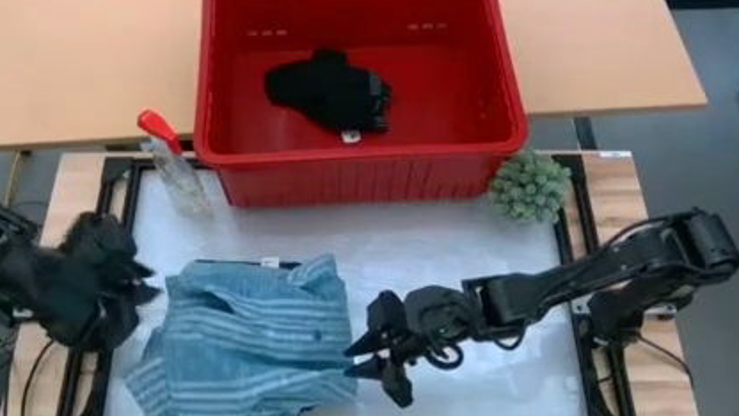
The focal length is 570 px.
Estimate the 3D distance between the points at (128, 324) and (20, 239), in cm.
15.0
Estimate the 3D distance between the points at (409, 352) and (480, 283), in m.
0.137
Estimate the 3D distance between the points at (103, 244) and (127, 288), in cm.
7.1
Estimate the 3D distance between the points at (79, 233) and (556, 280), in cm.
61.0
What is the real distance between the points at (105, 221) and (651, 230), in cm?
64.7
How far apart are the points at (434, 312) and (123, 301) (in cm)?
37.5
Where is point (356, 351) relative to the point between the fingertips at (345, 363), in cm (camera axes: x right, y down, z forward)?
1.6, -1.7, 1.1
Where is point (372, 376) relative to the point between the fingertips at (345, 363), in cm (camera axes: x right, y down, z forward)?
3.8, 1.0, -3.7
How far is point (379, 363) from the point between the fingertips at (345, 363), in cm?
8.1
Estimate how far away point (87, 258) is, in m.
0.662
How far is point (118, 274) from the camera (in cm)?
75.8
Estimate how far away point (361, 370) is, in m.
0.808
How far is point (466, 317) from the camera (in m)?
0.729
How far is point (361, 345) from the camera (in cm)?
85.8
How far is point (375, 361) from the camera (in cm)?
77.9
